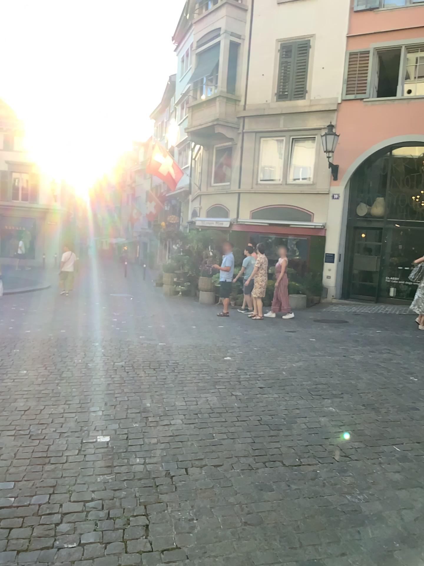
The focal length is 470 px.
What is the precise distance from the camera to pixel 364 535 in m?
2.31

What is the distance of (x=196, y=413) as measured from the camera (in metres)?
4.02

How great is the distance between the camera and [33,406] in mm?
4020

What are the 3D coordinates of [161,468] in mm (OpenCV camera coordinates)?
(-314, 1205, 2977)

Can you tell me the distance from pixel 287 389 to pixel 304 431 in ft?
3.62

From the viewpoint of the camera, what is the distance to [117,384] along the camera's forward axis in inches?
185

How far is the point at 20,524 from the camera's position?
7.69 feet

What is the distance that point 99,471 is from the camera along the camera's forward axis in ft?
9.59

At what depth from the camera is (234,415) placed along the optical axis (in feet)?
13.1

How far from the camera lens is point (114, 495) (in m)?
2.64

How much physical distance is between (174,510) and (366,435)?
1817mm

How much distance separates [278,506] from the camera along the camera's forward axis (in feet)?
8.40

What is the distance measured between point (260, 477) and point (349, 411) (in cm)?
162

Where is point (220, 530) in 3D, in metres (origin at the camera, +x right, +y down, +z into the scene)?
(0.05, 1.24, 2.32)

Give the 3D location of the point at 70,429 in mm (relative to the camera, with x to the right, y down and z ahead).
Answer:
(-1061, 1148, 3578)
